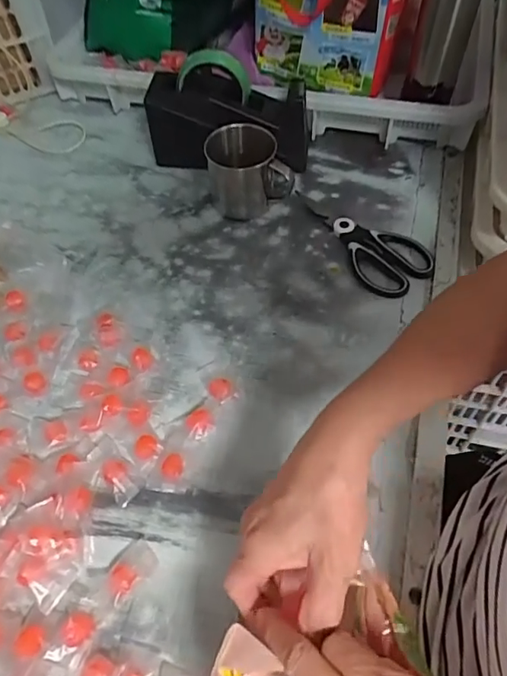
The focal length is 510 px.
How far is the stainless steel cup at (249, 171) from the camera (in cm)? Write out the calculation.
Edge pixels: (245, 123), (245, 220)
True size ≈ 11.6 cm
Size in the image = 220 − 123 = 97 px
Depth = focal length × true size / size in the image = 510 × 11.6 / 97 = 61.0 cm
